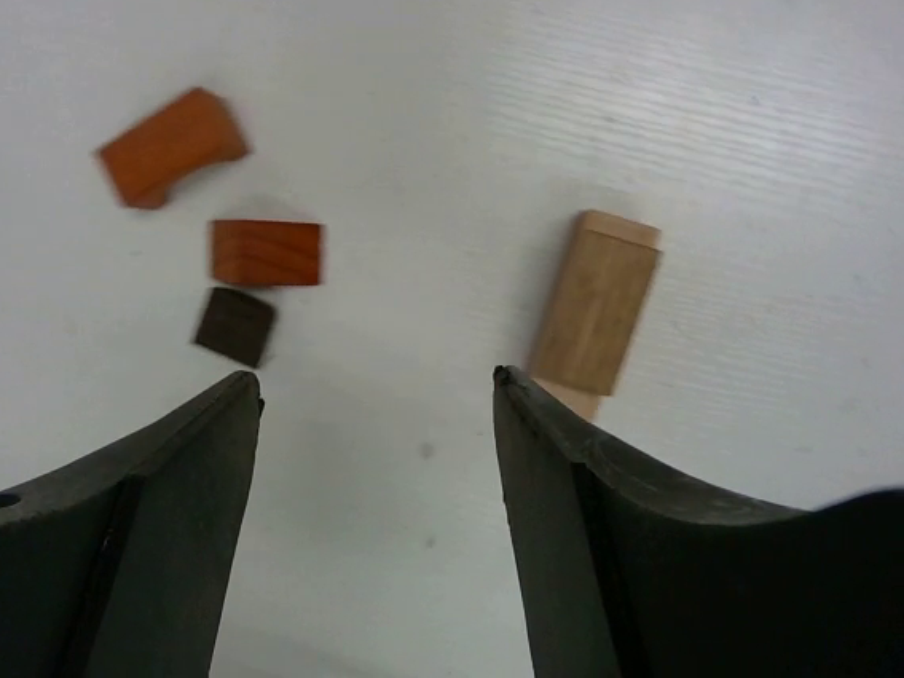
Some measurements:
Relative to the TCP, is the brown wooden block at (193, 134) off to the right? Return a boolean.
false
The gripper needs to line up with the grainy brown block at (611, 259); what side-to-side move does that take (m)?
Close to 0.087 m to the right.
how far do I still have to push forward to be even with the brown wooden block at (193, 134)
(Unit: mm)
The brown wooden block at (193, 134) is 153 mm ahead.
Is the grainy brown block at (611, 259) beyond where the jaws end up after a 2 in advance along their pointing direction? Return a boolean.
true
